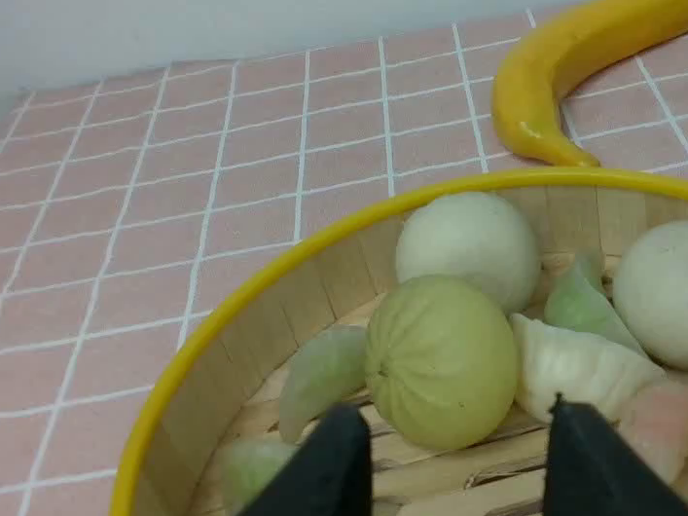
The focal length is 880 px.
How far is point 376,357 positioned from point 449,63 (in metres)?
0.245

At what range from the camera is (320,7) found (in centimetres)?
49.2

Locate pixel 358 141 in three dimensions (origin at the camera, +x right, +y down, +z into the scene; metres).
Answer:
(0.007, -0.054, 0.410)

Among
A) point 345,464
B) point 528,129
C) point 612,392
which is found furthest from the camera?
point 528,129

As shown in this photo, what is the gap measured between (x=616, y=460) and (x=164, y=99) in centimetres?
42.1

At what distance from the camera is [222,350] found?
27.0 centimetres

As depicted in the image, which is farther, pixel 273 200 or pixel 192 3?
pixel 192 3

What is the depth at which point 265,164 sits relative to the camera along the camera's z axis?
1.357 ft

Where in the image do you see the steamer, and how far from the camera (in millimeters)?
(279, 315), 284 millimeters

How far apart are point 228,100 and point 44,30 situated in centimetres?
11.8

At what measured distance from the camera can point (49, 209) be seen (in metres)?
0.424

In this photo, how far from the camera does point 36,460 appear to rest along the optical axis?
1.004 ft

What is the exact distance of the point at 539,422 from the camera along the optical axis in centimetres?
25.8

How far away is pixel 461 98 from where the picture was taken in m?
0.418

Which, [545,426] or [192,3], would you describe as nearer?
[545,426]

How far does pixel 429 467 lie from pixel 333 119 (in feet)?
0.720

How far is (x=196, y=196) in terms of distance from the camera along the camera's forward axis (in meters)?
0.405

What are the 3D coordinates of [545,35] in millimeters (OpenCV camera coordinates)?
(92, -102, 396)
